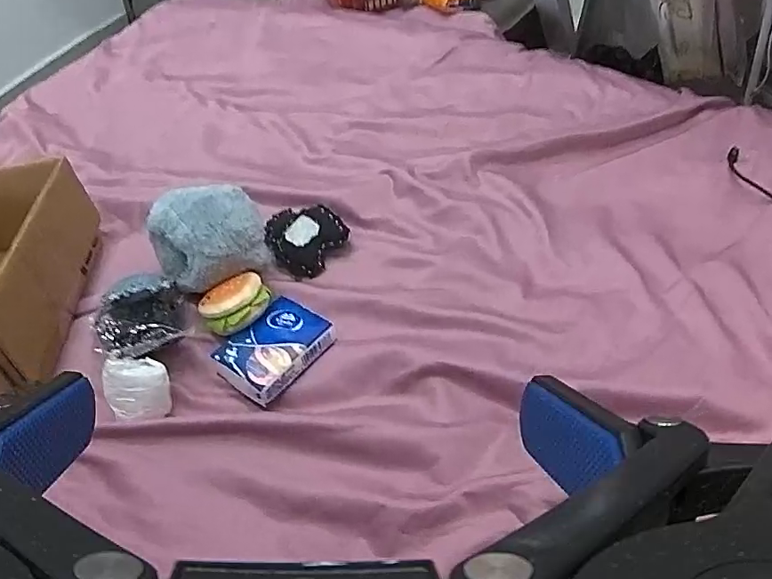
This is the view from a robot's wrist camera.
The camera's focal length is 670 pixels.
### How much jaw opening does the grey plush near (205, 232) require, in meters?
Around 0.08 m, I'd say.

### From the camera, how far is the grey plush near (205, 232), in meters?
Close to 0.44 m.

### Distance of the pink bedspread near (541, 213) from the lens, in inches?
The camera is 19 in from the pink bedspread near (541, 213).

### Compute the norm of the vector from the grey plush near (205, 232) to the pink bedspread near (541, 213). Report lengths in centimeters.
It's about 25 cm.

